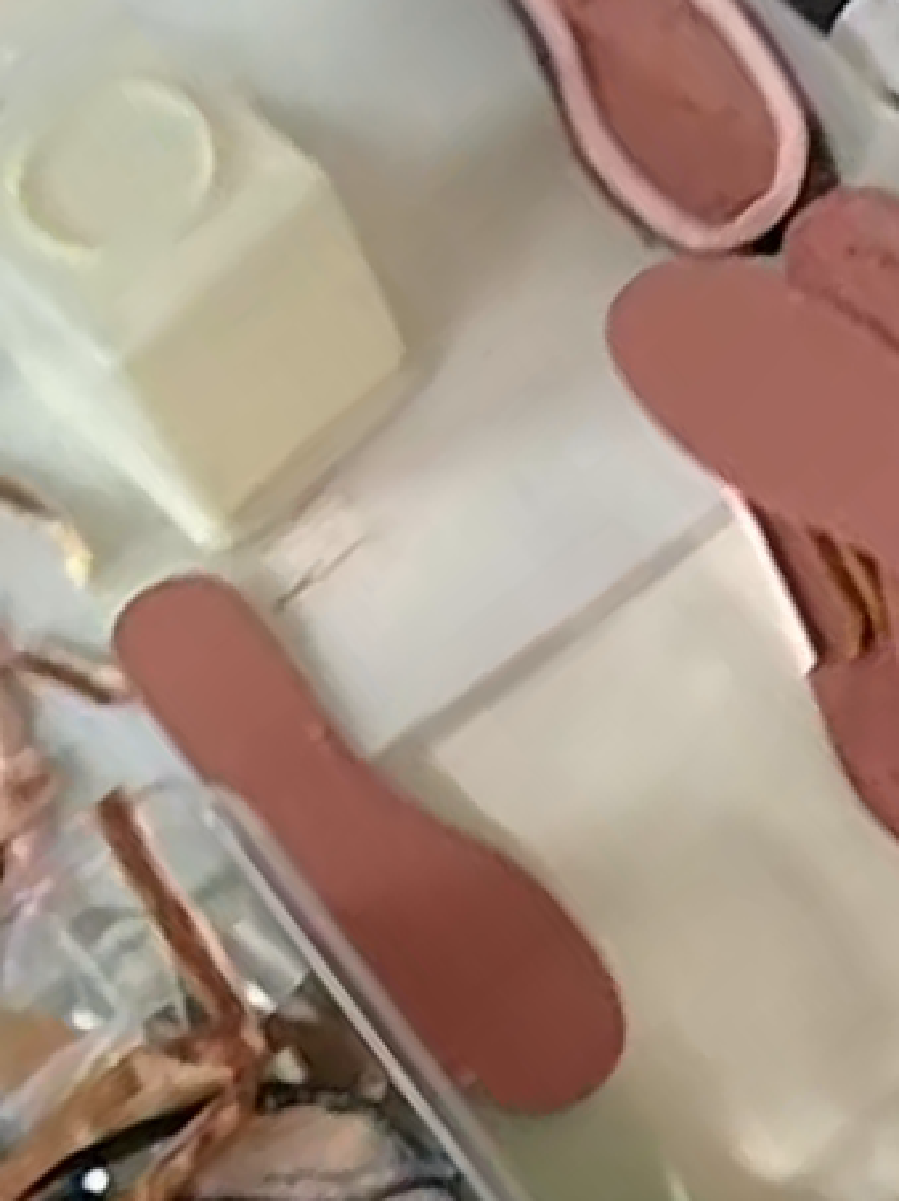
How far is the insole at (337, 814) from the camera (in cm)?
62.3
